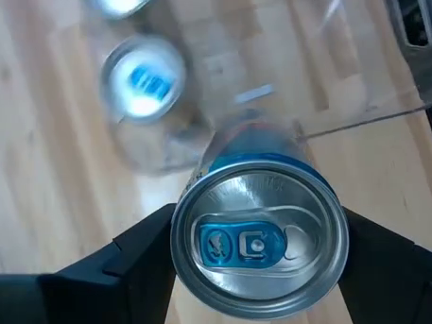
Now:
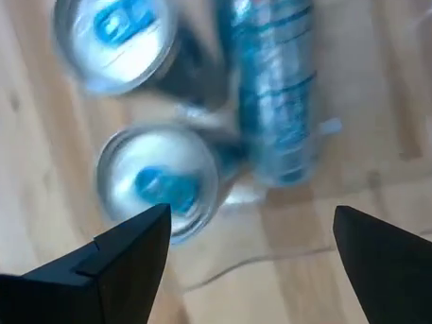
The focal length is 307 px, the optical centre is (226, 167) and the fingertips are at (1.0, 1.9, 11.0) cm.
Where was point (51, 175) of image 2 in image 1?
[34, 133]
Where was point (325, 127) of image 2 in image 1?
[261, 90]
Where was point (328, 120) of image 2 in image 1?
[263, 86]
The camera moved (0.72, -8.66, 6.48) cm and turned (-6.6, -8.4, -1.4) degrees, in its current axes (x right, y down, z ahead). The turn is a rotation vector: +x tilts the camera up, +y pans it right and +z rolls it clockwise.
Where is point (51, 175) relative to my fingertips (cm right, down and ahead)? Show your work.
Match in image 1: (34, 133)
Lens distortion: small
Without the rotation = (34, 133) rotated by (6.6, 8.4, 1.4) degrees = (90, 97)
Parallax in y = 97 − 175 = -78 px
Pixels from centre = 97 − 167 = -70 px
Depth = (focal length × move down − pixels from centre × move ahead) / parallax = (307 × (-8.66) − (-70) × 6.48) / (-78) = (-2658.62 − (-453.6)) / (-78) = -2205.02 / (-78) = 28.3 cm
Right of the camera = (x − centre x) × depth / focal length = (51 − 226) × 28.3 / 307 = -16.1 cm
Down from the camera = (y − centre y) × depth / focal length = (175 − 167) × 28.3 / 307 = 0.7 cm
Offset = (right, down, depth) − fingertips = (-16.1, 0.7, 28.3) − (1.0, 1.9, 11.0) = (-17.1, -1.2, 17.3) cm
Between the fingers? no
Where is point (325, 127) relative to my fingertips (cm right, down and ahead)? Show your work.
Match in image 1: (261, 90)
Lens distortion: small
Without the rotation = (261, 90) rotated by (6.6, 8.4, 1.4) degrees = (312, 50)
Parallax in y = 50 − 127 = -77 px
Pixels from centre = 50 − 167 = -117 px
Depth = (focal length × move down − pixels from centre × move ahead) / parallax = (307 × (-8.66) − (-117) × 6.48) / (-77) = (-2658.62 − (-758.16)) / (-77) = -1900.46 / (-77) = 24.7 cm
Right of the camera = (x − centre x) × depth / focal length = (325 − 226) × 24.7 / 307 = 8.0 cm
Down from the camera = (y − centre y) × depth / focal length = (127 − 167) × 24.7 / 307 = -3.2 cm
Offset = (right, down, depth) − fingertips = (8.0, -3.2, 24.7) − (1.0, 1.9, 11.0) = (7.0, -5.1, 13.7) cm
Between the fingers? no
